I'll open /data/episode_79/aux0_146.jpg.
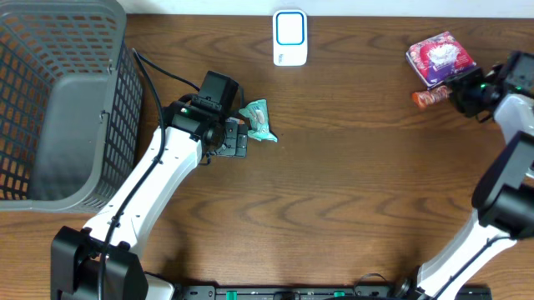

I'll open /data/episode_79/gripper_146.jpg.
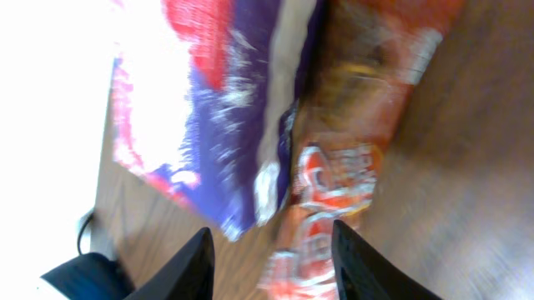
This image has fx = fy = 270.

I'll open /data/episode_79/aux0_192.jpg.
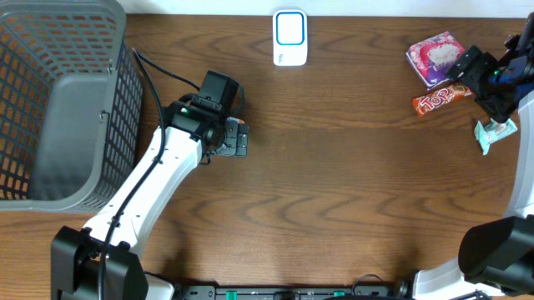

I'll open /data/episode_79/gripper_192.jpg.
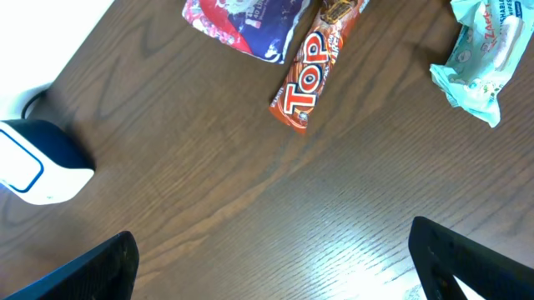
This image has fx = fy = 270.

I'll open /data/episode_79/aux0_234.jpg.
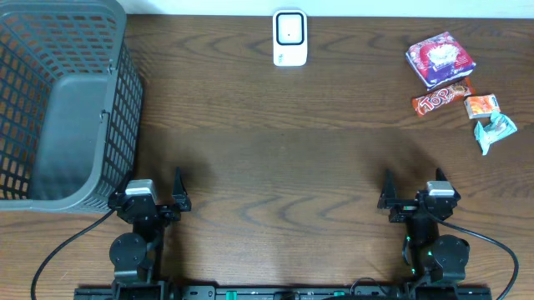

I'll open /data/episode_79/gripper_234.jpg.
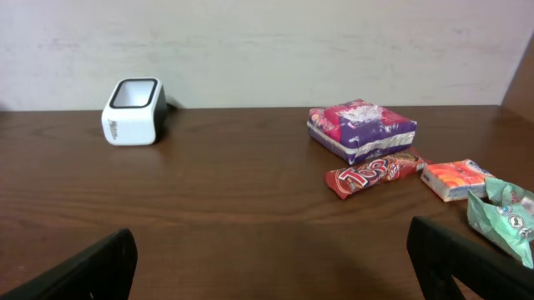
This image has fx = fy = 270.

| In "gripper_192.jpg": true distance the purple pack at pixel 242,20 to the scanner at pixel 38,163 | 337mm. |
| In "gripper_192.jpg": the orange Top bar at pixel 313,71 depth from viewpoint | 291mm. |
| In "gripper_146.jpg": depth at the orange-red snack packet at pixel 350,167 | 118mm. |
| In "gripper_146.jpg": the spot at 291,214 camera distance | 150mm. |
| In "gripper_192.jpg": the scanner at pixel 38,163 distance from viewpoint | 367mm. |
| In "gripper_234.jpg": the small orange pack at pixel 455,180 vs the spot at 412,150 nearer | The small orange pack at pixel 455,180. |
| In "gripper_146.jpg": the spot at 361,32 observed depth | 105mm. |
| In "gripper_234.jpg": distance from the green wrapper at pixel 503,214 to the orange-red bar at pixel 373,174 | 139mm. |
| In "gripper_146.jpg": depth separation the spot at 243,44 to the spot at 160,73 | 23mm. |
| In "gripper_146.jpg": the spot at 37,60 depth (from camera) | 239mm. |
